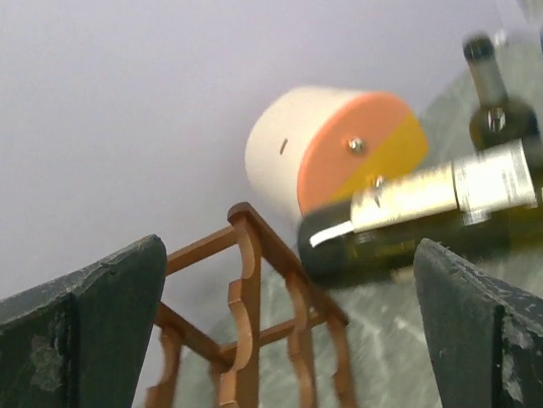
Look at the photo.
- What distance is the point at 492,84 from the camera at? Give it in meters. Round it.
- About 0.44 meters.
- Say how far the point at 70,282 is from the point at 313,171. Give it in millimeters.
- About 469 millimeters.
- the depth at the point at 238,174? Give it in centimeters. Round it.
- About 74 centimeters.
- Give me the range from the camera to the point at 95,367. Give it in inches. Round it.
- About 4 inches.
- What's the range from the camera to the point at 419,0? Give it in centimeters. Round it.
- About 79 centimeters.
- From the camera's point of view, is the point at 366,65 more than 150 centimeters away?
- No.
